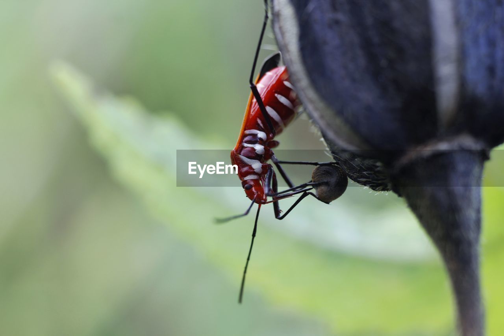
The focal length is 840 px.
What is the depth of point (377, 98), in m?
0.05
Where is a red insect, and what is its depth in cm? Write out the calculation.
Location: (261, 130)
Edges: (247, 195), (278, 54)
Apparent span = sqrt((278 - 247)^2 + (195 - 54)^2) = 144 px
Real span ≈ 1.4 cm
Depth = focal length * real span / apparent span = 840 * 1.4 / 144 = 8.2 cm
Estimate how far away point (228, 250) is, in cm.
9.7
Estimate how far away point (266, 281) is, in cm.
9.9
